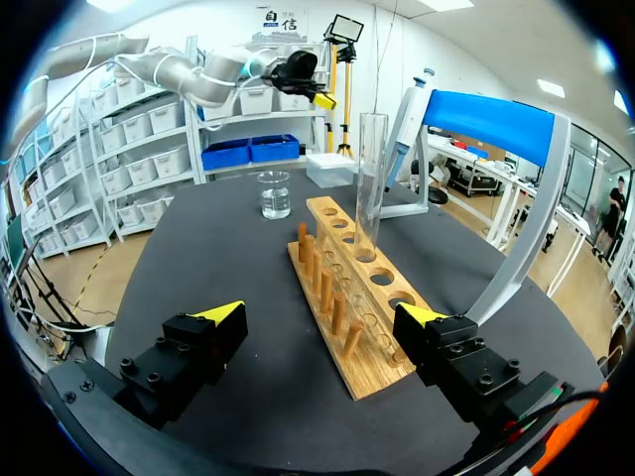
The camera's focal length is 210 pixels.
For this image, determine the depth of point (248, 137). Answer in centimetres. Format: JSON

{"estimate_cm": 200.9}

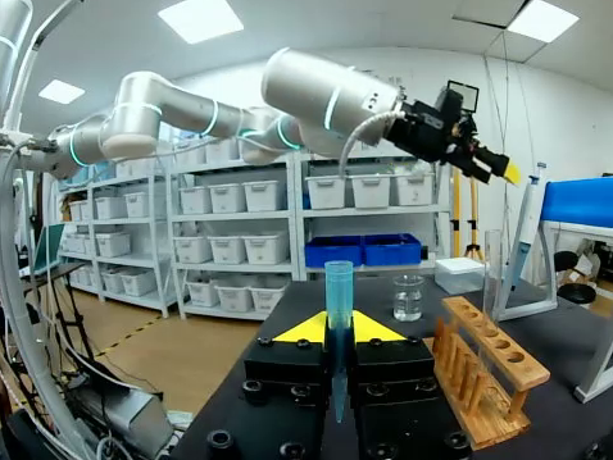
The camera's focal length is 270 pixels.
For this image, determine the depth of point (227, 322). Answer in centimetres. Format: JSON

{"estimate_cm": 225.6}

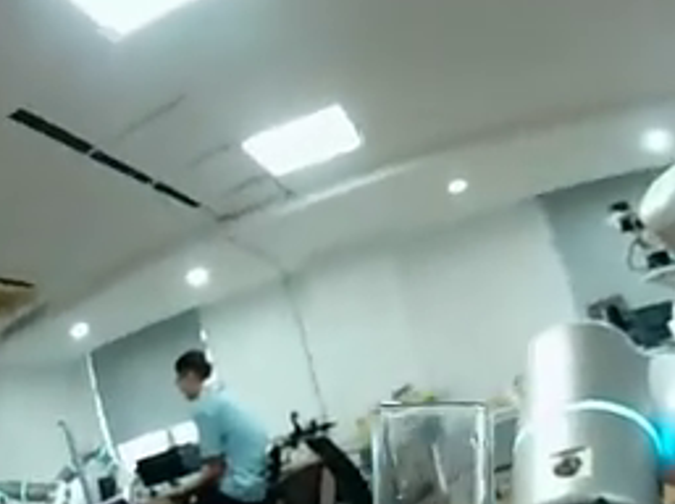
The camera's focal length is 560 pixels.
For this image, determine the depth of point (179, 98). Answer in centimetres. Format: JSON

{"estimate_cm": 254.2}

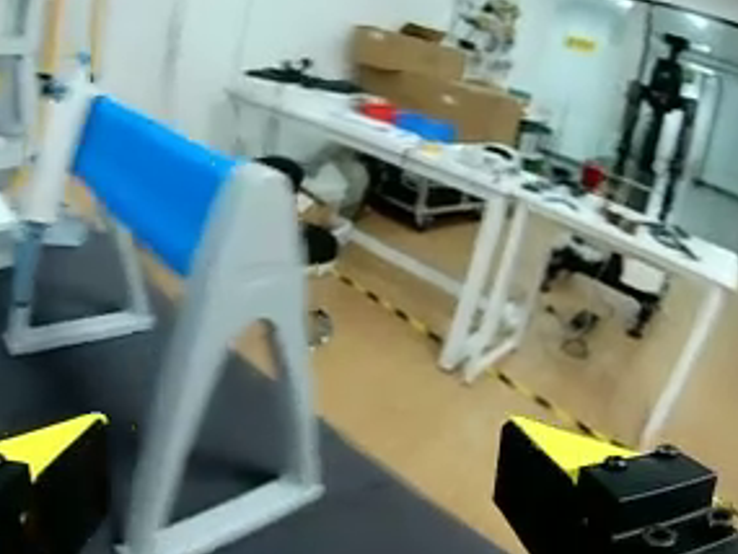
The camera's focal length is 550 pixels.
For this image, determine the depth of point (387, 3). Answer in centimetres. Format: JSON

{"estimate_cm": 345.7}

